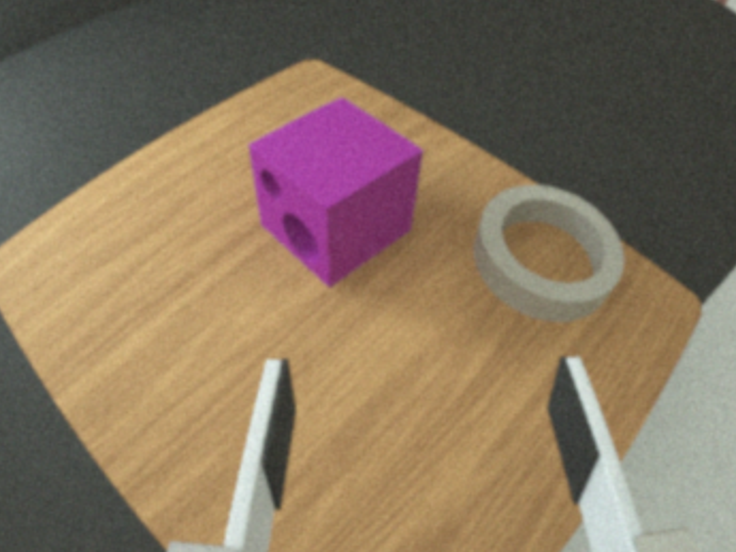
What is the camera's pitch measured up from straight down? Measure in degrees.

Around 37°

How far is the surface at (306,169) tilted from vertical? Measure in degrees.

Around 90°

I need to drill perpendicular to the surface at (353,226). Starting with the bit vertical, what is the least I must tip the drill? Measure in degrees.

Around 90°

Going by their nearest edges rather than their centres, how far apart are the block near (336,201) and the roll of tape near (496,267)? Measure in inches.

Around 2 inches

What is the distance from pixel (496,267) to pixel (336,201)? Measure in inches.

Around 5 inches

